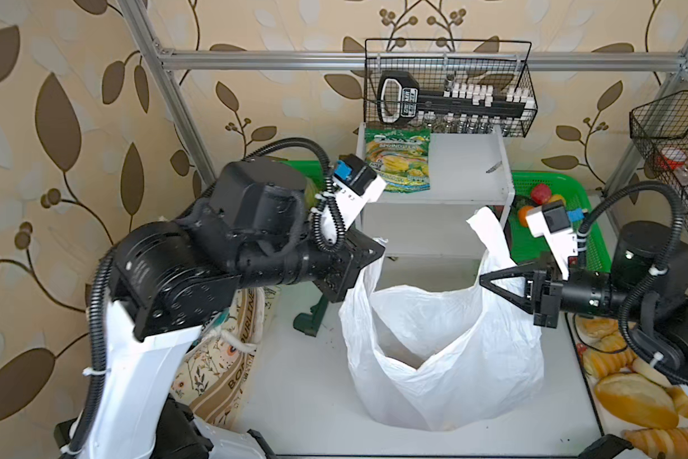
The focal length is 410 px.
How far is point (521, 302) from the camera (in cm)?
53.6
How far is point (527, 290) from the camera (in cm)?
52.5
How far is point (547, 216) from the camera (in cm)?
49.7
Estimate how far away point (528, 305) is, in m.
0.529
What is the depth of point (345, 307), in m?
0.546
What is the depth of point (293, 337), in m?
0.943
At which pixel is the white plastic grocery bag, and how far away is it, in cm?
(429, 357), 57.6 cm
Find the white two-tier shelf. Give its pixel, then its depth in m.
(465, 166), 0.815 m
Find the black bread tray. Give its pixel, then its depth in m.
(640, 405), 0.779 m
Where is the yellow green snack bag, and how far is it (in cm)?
(401, 159), 78.3 cm
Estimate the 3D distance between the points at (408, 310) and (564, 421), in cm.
43.9
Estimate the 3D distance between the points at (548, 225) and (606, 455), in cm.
42.1
